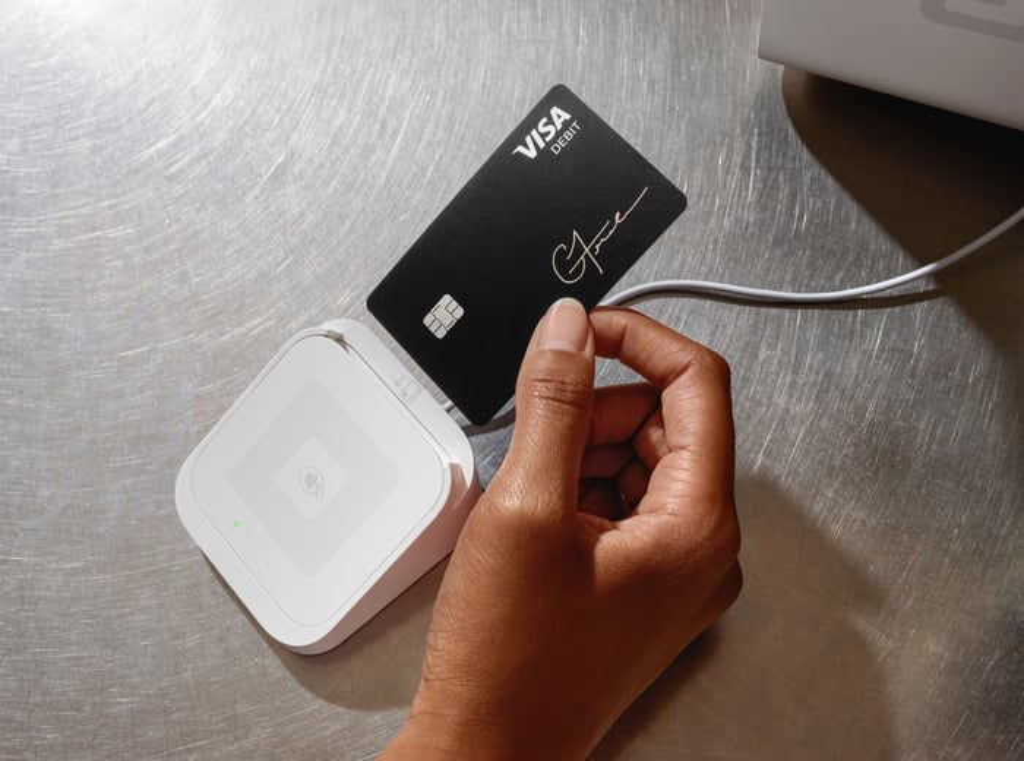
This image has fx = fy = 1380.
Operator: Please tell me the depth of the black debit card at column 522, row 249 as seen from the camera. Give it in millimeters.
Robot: 381 mm
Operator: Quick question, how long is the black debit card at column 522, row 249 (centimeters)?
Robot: 8.4 cm
